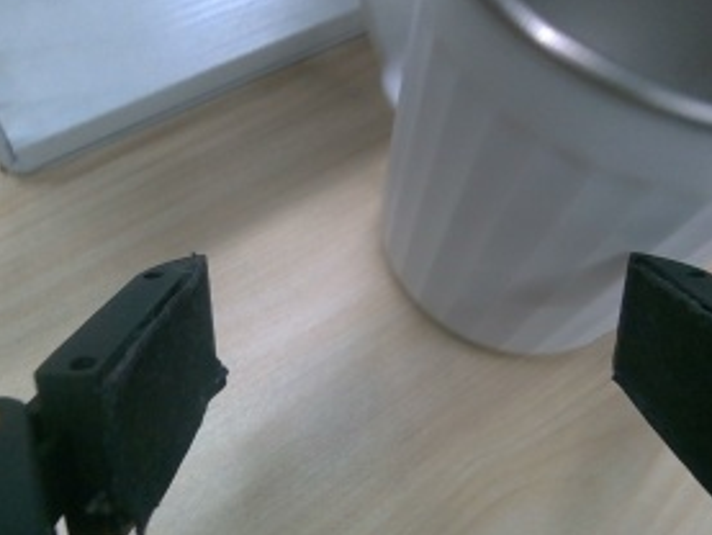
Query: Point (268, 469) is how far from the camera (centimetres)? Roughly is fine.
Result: 14 cm
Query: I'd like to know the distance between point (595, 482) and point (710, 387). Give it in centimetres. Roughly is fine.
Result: 8 cm
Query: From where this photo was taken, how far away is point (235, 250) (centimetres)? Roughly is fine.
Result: 17 cm
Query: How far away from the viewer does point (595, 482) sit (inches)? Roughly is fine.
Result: 6 in
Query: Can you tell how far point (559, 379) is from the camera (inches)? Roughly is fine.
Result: 6 in
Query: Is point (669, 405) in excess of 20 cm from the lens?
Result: No
